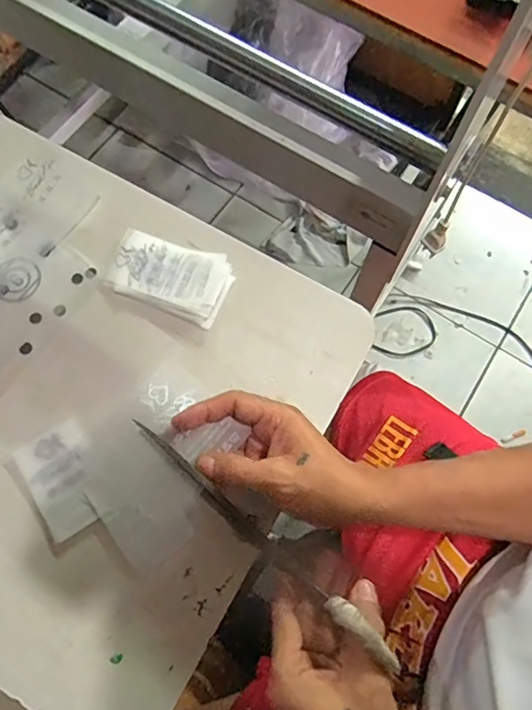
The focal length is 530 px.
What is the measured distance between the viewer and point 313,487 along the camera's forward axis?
0.359 m

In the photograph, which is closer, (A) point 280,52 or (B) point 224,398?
(B) point 224,398

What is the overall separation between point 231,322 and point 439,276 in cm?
97.4

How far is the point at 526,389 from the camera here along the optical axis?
4.111 ft

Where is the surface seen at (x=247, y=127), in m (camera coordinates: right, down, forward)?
(-0.022, -0.261, 0.603)

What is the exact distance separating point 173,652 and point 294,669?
0.351 feet

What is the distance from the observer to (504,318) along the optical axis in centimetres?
129.7

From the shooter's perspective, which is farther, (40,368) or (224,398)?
(40,368)

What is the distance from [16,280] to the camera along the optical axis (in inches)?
18.86

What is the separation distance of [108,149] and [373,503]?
1.351 metres

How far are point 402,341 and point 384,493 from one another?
0.953 metres

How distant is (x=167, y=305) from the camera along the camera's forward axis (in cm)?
46.8

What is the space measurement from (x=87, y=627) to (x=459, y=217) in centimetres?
128.4

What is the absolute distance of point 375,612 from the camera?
348 millimetres

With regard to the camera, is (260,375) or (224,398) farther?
(260,375)

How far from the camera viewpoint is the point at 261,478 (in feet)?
1.186

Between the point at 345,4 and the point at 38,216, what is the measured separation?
389 millimetres

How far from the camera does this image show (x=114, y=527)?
0.414m

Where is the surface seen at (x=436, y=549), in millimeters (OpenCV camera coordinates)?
(149, 171, 461)

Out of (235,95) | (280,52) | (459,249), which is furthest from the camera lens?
(459,249)

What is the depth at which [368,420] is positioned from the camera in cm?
57.3

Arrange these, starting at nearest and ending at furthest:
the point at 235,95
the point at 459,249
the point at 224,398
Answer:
the point at 224,398
the point at 235,95
the point at 459,249

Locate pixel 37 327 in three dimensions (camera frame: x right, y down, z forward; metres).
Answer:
(-0.203, -0.024, 0.467)
